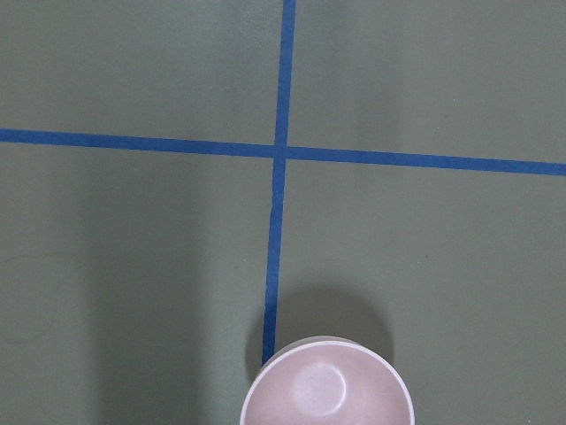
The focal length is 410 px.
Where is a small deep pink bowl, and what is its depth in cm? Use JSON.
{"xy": [323, 380], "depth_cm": 32.7}
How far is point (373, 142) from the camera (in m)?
0.329
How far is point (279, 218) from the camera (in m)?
0.328
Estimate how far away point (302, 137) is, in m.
0.326
